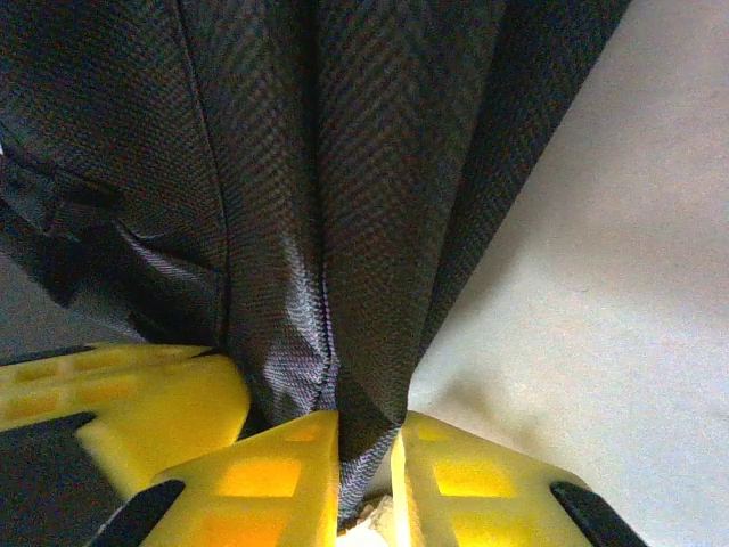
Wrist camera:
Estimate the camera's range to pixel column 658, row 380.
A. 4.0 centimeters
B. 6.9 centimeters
B
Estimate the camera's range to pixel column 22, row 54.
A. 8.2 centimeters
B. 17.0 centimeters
A
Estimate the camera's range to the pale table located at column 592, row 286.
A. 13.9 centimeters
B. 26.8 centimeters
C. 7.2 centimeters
C
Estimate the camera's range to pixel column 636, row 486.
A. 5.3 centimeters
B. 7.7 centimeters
B
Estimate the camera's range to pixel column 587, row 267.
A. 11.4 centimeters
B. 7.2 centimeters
B
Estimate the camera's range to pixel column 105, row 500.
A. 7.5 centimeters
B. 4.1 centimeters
A
